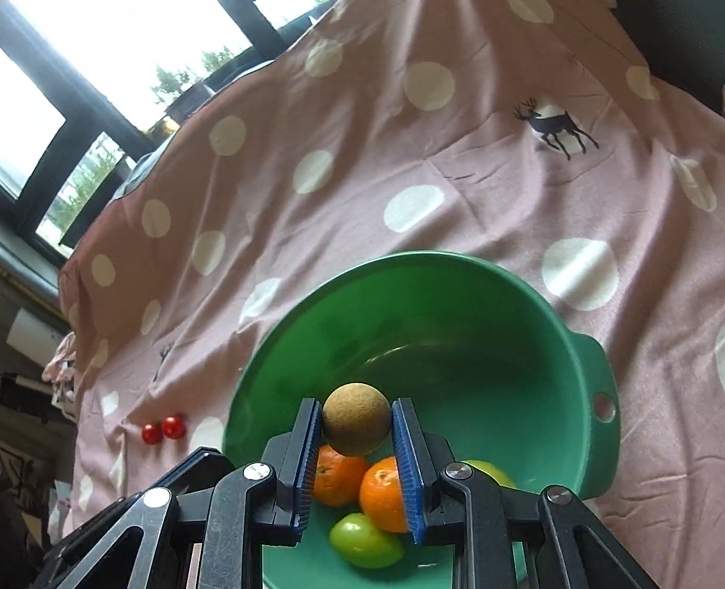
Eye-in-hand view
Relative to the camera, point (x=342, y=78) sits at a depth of 41.3cm.
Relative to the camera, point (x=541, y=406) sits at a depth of 15.9cm.
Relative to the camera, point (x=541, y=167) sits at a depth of 27.9cm.
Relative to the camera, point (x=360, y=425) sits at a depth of 10.3cm.
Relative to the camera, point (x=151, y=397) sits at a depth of 34.1cm.
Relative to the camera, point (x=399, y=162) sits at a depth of 38.9cm.
